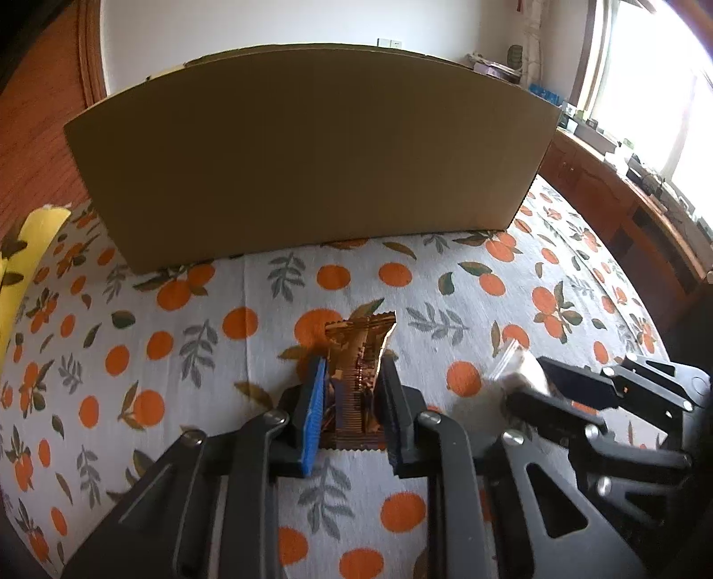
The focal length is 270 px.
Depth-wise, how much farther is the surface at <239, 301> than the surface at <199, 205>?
2.1 centimetres.
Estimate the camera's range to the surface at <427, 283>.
16.7 centimetres.
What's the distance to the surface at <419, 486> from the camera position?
9.7 centimetres.
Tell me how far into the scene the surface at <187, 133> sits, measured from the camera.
9.1 centimetres.
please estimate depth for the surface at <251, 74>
7.9 centimetres.
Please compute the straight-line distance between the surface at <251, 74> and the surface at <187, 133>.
3.9 centimetres.
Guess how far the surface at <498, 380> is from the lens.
11.6 centimetres.
